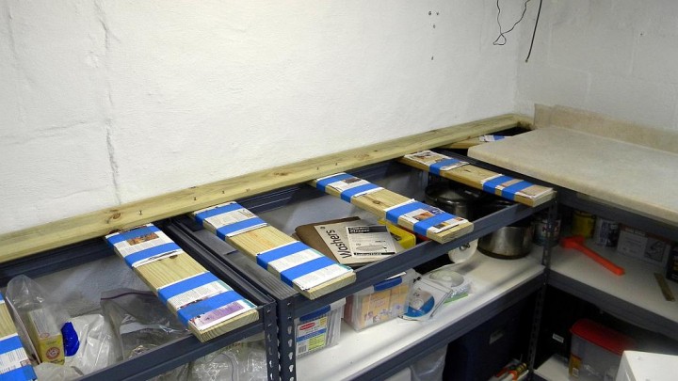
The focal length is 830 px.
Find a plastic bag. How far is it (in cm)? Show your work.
Location: (139, 321)
Endpoints: (102, 299), (178, 338)
Size in pixels = √((178 − 102)² + (338 − 299)²) = 85 px
Physical size ≈ 24.7 cm
Depth = focal length × physical size ÷ size in pixels = 830 × 24.7 ÷ 85 = 241.2 cm
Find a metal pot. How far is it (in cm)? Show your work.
Location: (507, 236)
Endpoints: (487, 204), (519, 257)
Size in pixels = √((519 − 487)² + (257 − 204)²) = 62 px
Physical size ≈ 22.5 cm
Depth = focal length × physical size ÷ size in pixels = 830 × 22.5 ÷ 62 = 301.2 cm
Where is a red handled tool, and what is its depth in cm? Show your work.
Location: (589, 253)
Endpoints: (562, 238), (623, 274)
Size in pixels = √((623 − 562)² + (274 − 238)²) = 71 px
Physical size ≈ 26.6 cm
Depth = focal length × physical size ÷ size in pixels = 830 × 26.6 ÷ 71 = 311.0 cm
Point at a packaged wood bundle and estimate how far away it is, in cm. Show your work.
Location: (276, 250)
Endpoints: (197, 211), (342, 286)
Size in pixels = √((342 − 197)² + (286 − 211)²) = 163 px
Physical size ≈ 45.2 cm
Depth = focal length × physical size ÷ size in pixels = 830 × 45.2 ÷ 163 = 230.2 cm
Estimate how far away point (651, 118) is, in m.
3.099
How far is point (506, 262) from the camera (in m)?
3.022
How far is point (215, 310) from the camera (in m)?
2.052
